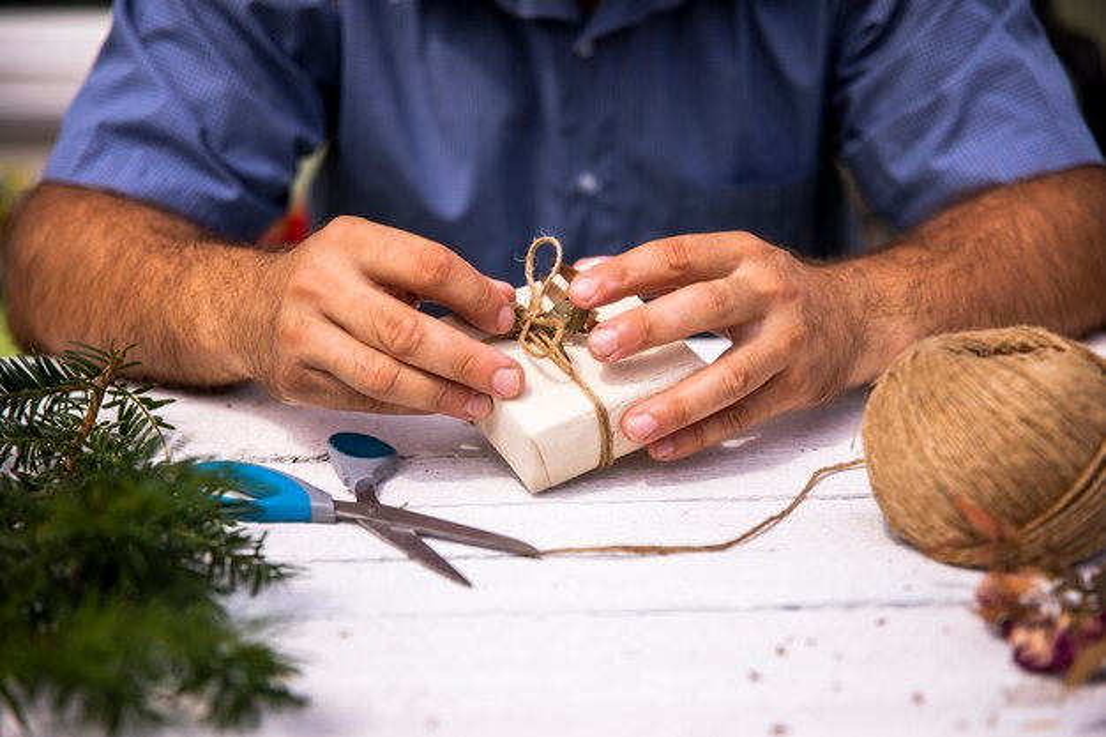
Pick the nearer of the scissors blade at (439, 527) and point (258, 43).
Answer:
The scissors blade at (439, 527).
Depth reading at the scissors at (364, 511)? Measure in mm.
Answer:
844 millimeters.
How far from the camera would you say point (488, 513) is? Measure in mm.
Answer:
863 millimeters.
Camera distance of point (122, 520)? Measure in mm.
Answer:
731 millimeters.
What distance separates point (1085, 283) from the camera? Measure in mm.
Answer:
1116 millimeters.
